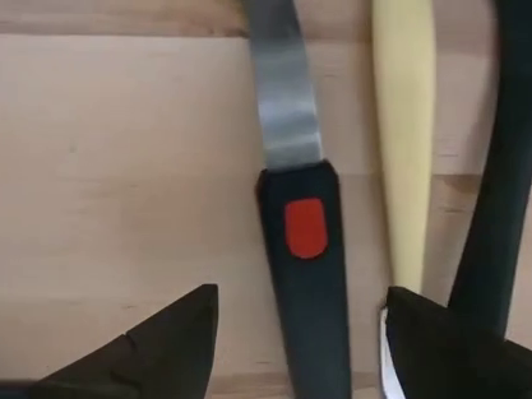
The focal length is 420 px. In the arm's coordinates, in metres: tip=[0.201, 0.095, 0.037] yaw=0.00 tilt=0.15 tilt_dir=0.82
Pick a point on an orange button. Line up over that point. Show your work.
Orange button: at (305, 224)
Where the gripper would land: (292, 266)
Gap right in the picture ≈ 0.004 m
Gap up in the picture ≈ 0.015 m
Picture right, in the arm's axes = (cos(yaw), sin(yaw)) = (cos(0.00), sin(0.00)) = (1.000, 0.000)
Picture up, in the arm's axes = (-sin(yaw), cos(yaw)) = (0.000, 1.000)
Move = gap right × picture right + gap up × picture up = 0.004 × (1.000, 0.000) + 0.015 × (0.000, 1.000) = (0.004, 0.015) m
Target = tip + move = (0.201, 0.095) + (0.004, 0.015) = (0.205, 0.110) m
Length of the move = √(0.004² + 0.015²) = 0.016 m
Lined up already (within 0.02 m)? 0.016 < 0.02, so yes
